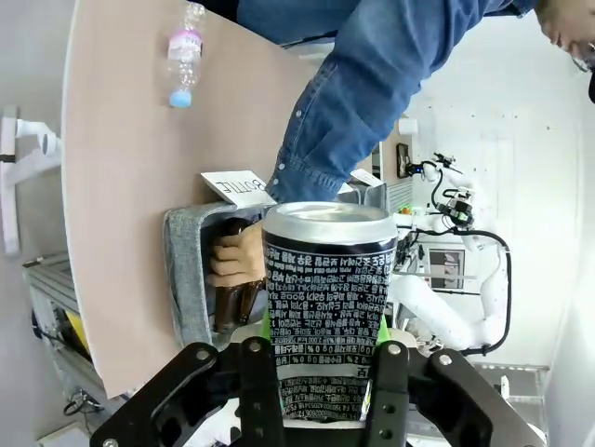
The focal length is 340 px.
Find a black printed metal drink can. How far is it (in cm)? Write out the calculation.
Location: (328, 307)
Edge pixels: (269, 311), (383, 311)
Size in pixels = 383 - 269 = 114 px
True size ~ 3.9 cm
Distance from the camera = focal length * true size / size in pixels = 340 * 3.9 / 114 = 11.6 cm
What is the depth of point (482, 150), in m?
3.266
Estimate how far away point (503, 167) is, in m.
3.178
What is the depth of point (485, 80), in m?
3.032
